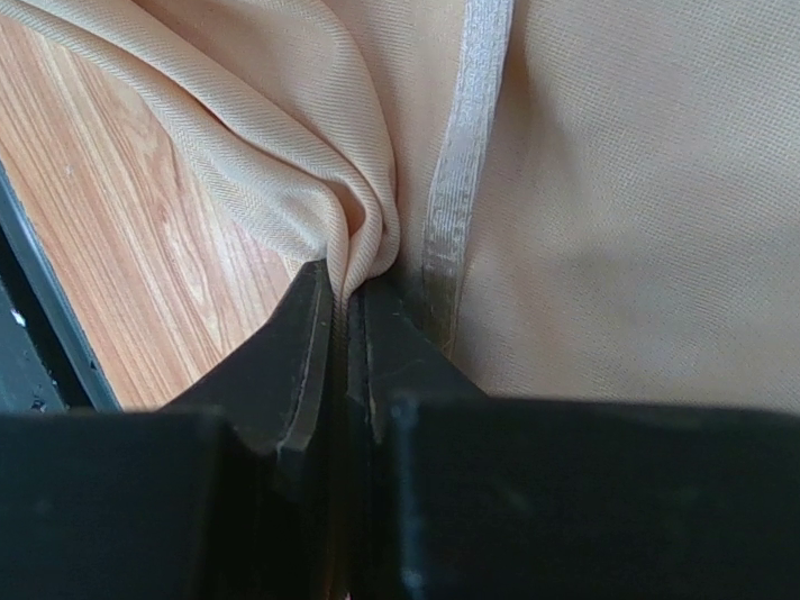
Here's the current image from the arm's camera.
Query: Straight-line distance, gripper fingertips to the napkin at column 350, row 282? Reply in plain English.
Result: The separation between the fingertips and the napkin at column 350, row 282 measures 2.3 cm.
